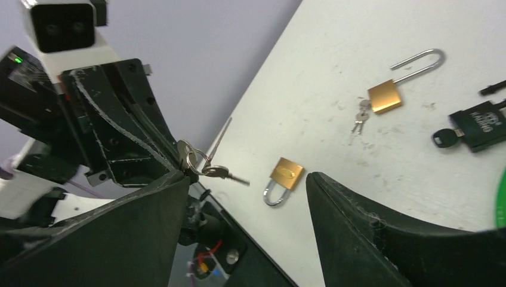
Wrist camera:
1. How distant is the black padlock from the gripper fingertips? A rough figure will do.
34 centimetres
